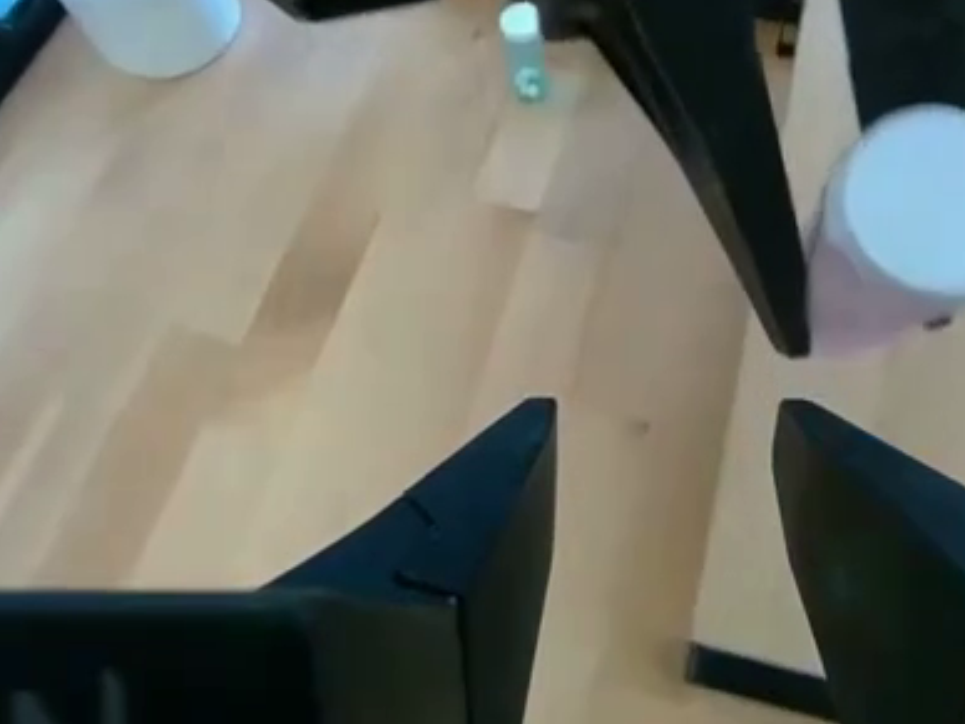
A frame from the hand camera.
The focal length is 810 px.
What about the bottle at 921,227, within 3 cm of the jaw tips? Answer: No.
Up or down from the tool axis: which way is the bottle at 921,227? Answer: Up.
